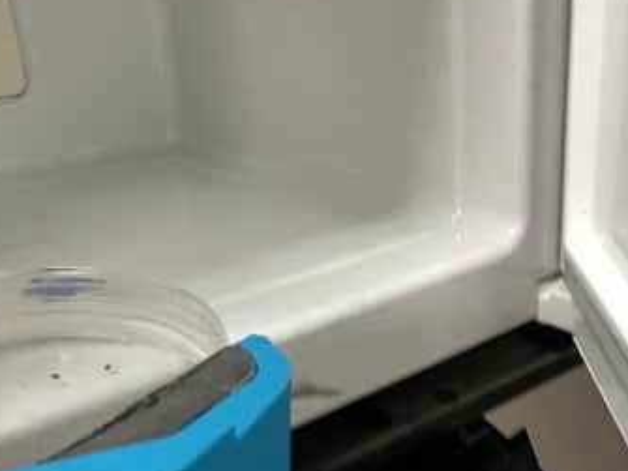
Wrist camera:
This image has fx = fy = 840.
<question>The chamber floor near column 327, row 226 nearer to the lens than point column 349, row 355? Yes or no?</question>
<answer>no</answer>
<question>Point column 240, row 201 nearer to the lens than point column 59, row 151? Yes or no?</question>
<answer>yes</answer>
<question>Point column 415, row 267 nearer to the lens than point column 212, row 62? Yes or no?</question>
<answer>yes</answer>
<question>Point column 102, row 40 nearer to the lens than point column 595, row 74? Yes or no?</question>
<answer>no</answer>
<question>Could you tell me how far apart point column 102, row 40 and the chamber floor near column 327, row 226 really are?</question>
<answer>18.1 centimetres</answer>
